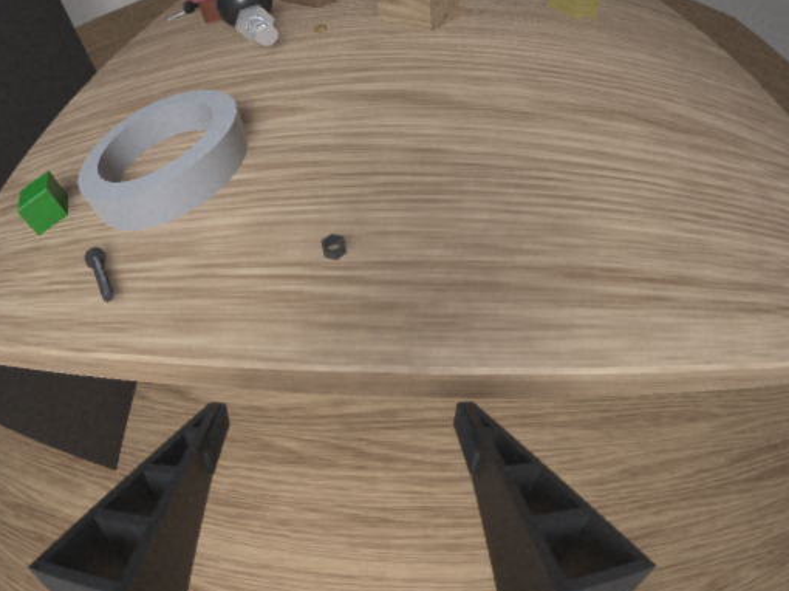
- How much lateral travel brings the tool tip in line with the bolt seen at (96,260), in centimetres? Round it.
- Approximately 12 centimetres to the left.
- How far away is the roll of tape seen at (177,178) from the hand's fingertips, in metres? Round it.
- That's about 0.14 metres.
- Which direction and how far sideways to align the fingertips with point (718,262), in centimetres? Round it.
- Something like 19 centimetres to the right.
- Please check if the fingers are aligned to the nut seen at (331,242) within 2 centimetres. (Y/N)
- N.
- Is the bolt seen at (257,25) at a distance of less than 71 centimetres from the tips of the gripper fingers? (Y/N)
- Y.
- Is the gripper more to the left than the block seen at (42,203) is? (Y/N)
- N.
